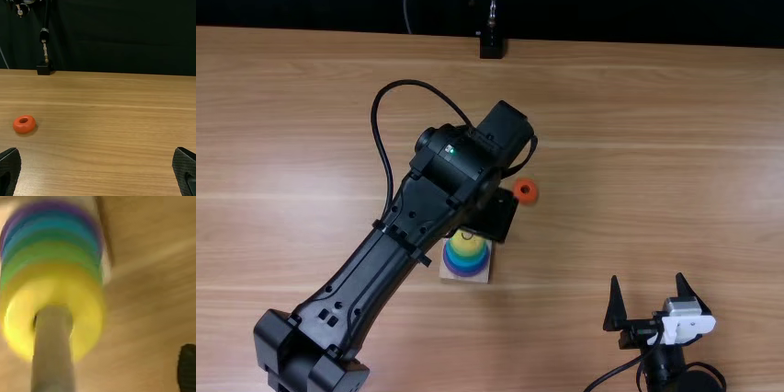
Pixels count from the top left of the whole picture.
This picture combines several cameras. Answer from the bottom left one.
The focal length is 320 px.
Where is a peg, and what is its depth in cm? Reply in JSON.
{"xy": [53, 369], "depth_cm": 9.9}
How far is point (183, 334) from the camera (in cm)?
30.8
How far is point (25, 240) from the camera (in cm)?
17.4
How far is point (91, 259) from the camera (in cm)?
16.4
